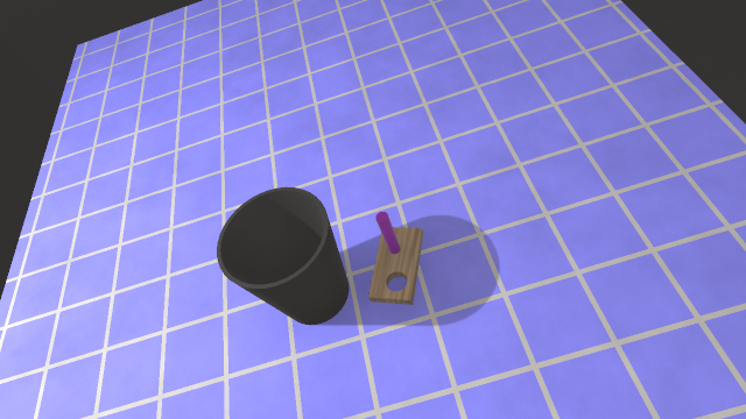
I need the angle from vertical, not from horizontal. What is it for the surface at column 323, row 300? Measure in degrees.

8

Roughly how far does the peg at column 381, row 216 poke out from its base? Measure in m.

0.050

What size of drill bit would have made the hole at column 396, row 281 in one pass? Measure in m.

0.018

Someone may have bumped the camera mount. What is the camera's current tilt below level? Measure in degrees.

52

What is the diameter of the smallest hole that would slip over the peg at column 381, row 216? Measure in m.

0.010

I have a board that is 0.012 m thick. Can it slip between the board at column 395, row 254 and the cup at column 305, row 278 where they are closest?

yes

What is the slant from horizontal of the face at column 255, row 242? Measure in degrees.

82

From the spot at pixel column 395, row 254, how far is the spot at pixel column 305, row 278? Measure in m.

0.106

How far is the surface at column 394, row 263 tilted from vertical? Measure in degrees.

90

